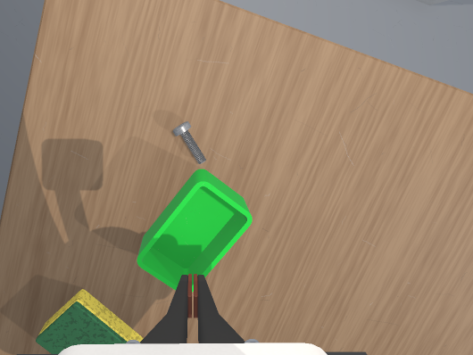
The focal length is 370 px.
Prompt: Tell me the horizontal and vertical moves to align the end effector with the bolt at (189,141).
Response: You'd go 0.003 m to the left and 0.047 m up.

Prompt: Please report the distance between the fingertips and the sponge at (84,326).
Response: Estimated at 0.203 m.

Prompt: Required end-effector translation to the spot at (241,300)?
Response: Approximately 0.047 m to the right, 0.111 m down and 0.162 m forward.

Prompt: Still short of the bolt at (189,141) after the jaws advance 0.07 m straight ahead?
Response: yes

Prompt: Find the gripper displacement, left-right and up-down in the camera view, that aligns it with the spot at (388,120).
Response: Adjust 0.168 m to the right and 0.063 m up.

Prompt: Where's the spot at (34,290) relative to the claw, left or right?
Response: Confirmed: left.

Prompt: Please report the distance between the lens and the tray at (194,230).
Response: 0.332 m.

